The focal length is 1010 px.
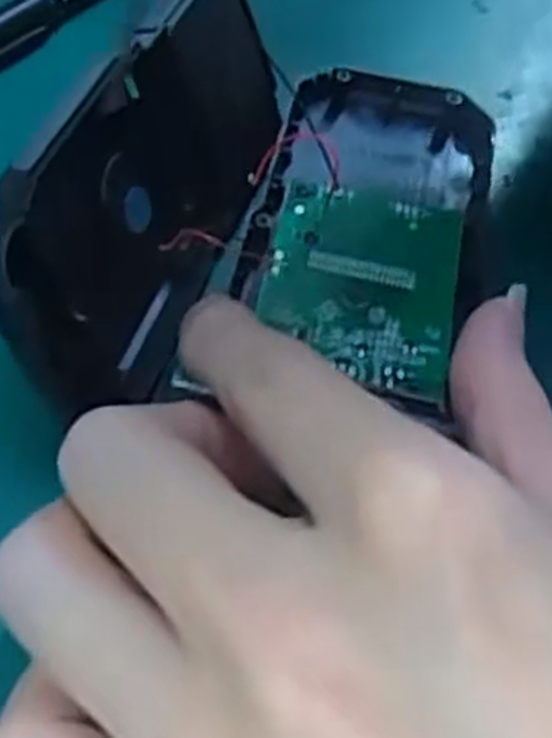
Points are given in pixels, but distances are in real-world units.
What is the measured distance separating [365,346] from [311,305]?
0.016 m

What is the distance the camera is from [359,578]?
141 mm

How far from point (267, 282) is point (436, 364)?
42mm

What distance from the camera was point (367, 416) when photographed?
0.165 m

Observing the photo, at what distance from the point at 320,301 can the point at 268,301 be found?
1.2cm

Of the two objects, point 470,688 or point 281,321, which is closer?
point 470,688

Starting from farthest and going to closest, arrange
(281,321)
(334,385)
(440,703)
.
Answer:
(281,321) > (334,385) > (440,703)

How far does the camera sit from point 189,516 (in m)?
0.161

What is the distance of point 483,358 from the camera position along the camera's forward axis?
0.213m

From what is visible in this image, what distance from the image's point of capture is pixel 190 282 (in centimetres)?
23.5

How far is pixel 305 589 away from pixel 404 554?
15 millimetres

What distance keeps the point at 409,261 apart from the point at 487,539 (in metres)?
0.108

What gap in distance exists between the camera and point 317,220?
0.243m

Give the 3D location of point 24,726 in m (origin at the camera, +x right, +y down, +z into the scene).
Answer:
(-0.040, 0.056, 0.166)

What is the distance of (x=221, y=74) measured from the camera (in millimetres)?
264

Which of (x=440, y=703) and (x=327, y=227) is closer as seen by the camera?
(x=440, y=703)

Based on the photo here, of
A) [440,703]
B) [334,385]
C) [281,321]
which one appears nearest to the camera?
[440,703]

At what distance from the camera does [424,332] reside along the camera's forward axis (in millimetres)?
228

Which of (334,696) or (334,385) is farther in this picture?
(334,385)

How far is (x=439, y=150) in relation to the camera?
0.902 ft

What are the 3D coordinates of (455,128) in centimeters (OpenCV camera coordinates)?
(4.9, -6.5, 27.1)

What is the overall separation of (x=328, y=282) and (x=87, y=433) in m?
0.081

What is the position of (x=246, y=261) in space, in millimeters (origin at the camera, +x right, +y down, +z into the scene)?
(-7, -25, 235)
